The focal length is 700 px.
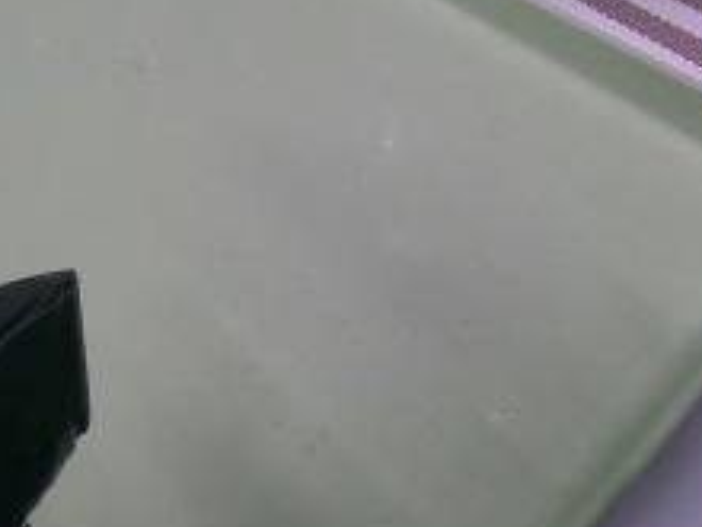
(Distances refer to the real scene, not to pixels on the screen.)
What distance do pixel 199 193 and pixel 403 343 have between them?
6.5cm

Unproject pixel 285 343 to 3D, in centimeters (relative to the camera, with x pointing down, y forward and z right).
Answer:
(1.7, 14.7, -1.4)

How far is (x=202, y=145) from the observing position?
18.2cm

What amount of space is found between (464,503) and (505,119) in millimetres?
100

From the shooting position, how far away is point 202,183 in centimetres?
17.4

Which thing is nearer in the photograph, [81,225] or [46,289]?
[46,289]

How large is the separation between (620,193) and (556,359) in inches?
1.93

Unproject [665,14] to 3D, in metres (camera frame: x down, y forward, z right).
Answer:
(-0.076, 0.208, 0.096)

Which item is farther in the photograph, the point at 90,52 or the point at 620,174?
the point at 90,52

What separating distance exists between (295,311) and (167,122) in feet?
0.23

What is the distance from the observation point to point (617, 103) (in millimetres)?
182

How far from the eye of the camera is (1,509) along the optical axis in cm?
7.1

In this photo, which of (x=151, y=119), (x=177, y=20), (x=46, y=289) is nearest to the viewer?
(x=46, y=289)

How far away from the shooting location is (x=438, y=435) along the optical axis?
13.4 cm

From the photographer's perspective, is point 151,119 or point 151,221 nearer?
point 151,221

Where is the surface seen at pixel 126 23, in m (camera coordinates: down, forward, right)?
(-0.075, 0.214, -0.070)

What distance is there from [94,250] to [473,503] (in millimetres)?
102

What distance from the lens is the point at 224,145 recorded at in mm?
181

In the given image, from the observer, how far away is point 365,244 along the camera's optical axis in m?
0.16

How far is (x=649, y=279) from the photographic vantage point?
151mm

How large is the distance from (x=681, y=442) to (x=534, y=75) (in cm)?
10.4

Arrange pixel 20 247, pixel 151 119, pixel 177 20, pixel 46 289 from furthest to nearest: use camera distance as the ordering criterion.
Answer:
pixel 177 20, pixel 151 119, pixel 20 247, pixel 46 289

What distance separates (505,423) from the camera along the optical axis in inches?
5.30
